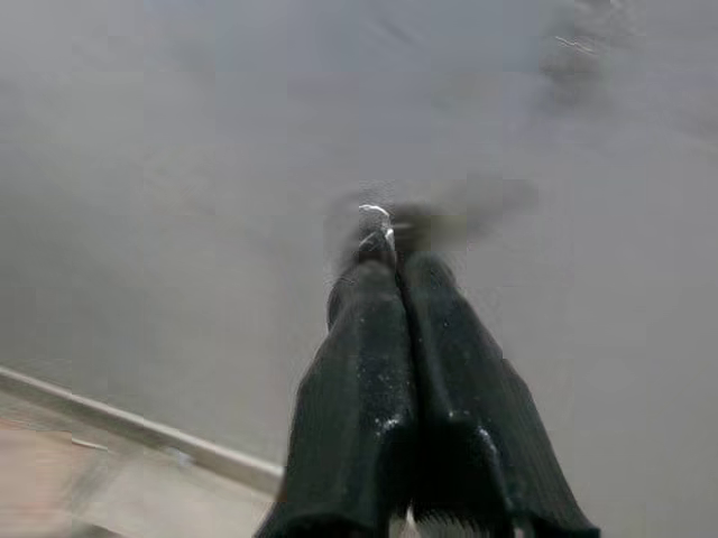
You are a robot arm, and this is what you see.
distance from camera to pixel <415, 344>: 2.7 inches
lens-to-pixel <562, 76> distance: 17.0 inches
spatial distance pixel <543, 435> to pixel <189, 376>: 36.2 inches
